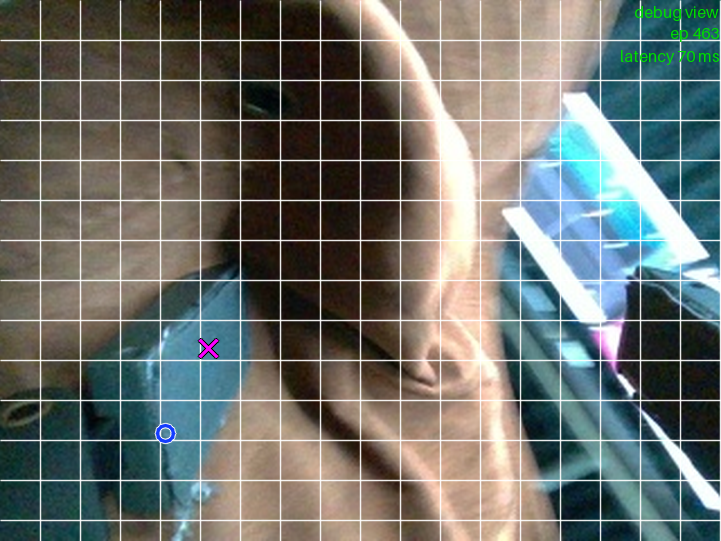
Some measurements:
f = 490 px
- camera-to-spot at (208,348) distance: 8.1 centimetres.
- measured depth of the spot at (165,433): 6.8 centimetres.
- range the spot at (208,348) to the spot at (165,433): 1.6 centimetres.
